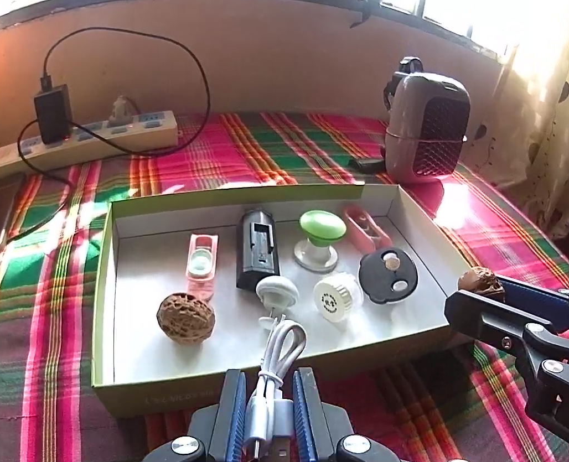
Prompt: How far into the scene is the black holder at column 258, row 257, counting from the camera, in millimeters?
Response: 215 millimeters or so.

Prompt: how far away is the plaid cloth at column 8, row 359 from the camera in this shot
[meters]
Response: Around 0.148 meters.

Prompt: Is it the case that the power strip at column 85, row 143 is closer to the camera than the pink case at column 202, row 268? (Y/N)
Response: N

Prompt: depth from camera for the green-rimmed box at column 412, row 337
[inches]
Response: The camera is 6.5 inches from the green-rimmed box at column 412, row 337.

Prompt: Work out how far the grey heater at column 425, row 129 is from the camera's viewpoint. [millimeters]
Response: The camera is 336 millimeters from the grey heater at column 425, row 129.

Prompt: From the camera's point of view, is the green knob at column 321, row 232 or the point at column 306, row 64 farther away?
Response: The point at column 306, row 64 is the more distant one.

